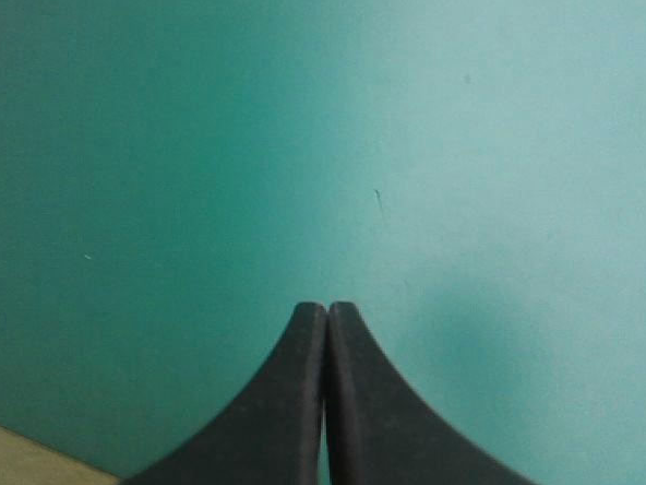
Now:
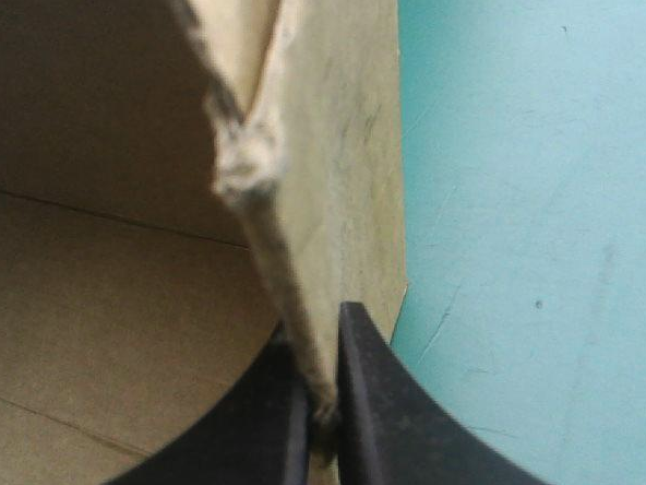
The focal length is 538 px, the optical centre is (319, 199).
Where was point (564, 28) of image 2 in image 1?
[394, 210]
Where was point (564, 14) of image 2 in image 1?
[393, 191]
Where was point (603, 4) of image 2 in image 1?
[426, 176]
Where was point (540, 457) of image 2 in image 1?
out of view
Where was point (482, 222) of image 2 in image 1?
hidden
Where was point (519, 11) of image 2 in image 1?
[354, 189]
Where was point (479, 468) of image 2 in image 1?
on the gripper
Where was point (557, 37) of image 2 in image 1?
[389, 223]
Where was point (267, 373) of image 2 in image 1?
on the gripper
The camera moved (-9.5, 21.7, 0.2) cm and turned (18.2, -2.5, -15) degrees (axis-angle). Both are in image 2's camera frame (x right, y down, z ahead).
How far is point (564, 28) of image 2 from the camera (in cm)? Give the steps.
In image 1: (394, 210)
Lens distortion: small
Without the rotation = (394, 210) rotated by (-18.2, 2.5, 15) degrees = (394, 411)
Shift in y = 411 - 28 = 383 px
Pixels from centre = 411 - 199 = 212 px
Depth = (focal length * move down - pixels from centre * move ahead) / shift = (538 * 21.7 - 212 * 0.2) / 383 = (11674.6 - 42.4) / 383 = 11632.2 / 383 = 30.4 cm
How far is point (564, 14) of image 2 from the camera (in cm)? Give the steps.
In image 1: (393, 191)
Lens distortion: small
Without the rotation = (393, 191) rotated by (-18.2, 2.5, 15) degrees = (398, 390)
Shift in y = 390 - 14 = 376 px
Pixels from centre = 390 - 199 = 191 px
Depth = (focal length * move down - pixels from centre * move ahead) / shift = (538 * 21.7 - 191 * 0.2) / 376 = (11674.6 - 38.2) / 376 = 11636.4 / 376 = 30.9 cm
